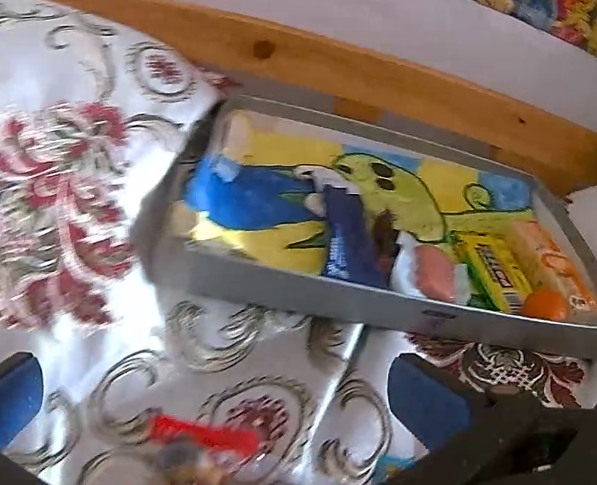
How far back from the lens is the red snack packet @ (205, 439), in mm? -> Somewhere near 272mm.
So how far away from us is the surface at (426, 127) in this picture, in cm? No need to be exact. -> 54cm, roughly.
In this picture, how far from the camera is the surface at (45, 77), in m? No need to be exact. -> Depth: 0.34m.
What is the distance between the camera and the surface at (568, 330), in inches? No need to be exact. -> Close to 14in.
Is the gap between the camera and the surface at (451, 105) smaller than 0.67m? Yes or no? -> Yes
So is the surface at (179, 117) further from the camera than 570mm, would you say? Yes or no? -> No
